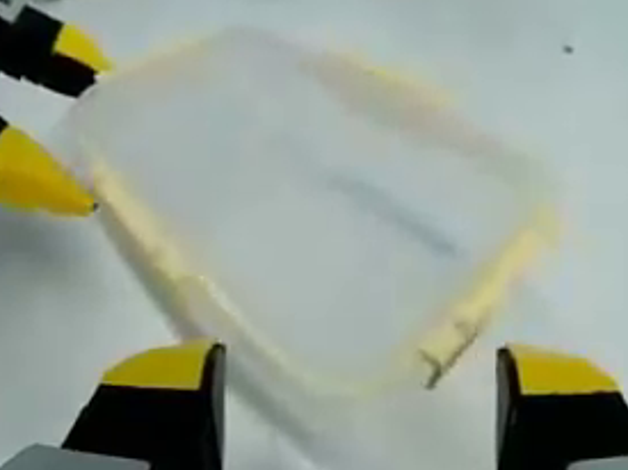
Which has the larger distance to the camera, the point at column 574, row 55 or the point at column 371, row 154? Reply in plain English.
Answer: Looks like the point at column 574, row 55.
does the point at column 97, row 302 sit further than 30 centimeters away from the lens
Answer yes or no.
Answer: No
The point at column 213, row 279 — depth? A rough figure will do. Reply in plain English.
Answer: That's 21 centimeters.
